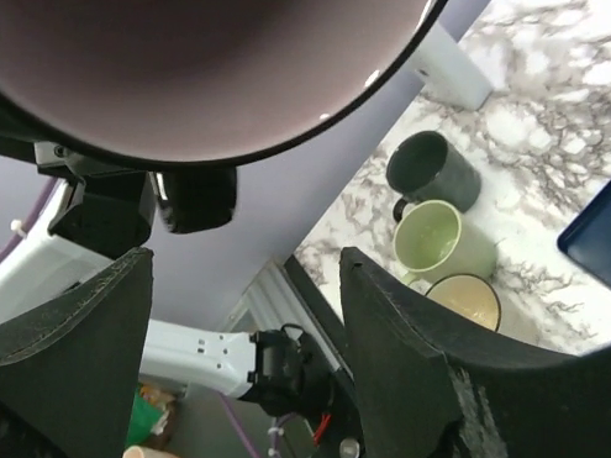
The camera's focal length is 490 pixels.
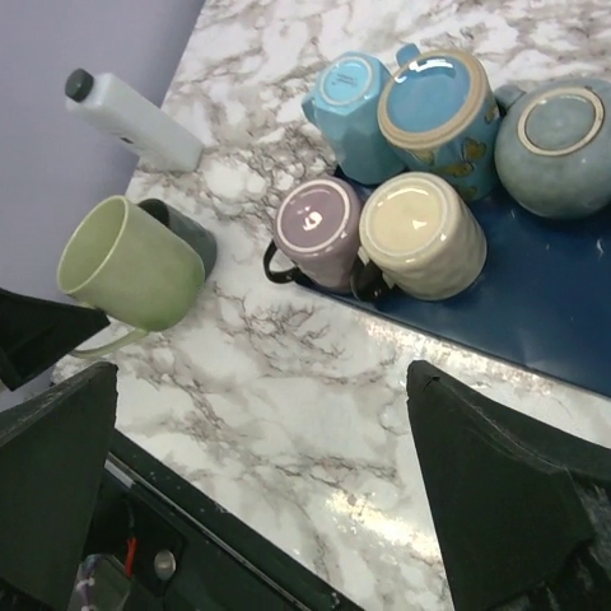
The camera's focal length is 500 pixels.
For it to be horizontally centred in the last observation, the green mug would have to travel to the right.
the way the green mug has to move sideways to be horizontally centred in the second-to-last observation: left.
